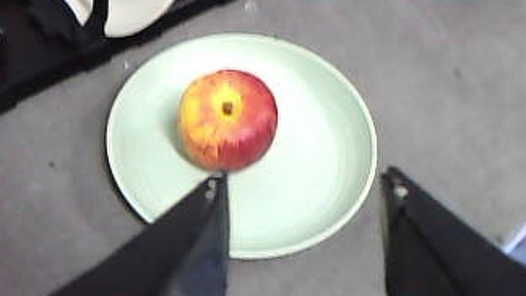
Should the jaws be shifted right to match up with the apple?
nope
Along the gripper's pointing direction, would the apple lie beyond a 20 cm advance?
yep
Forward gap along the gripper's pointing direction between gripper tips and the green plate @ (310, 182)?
37.5 cm
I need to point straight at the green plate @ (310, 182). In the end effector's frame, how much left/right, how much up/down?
right: 0.3 cm, down: 21.9 cm
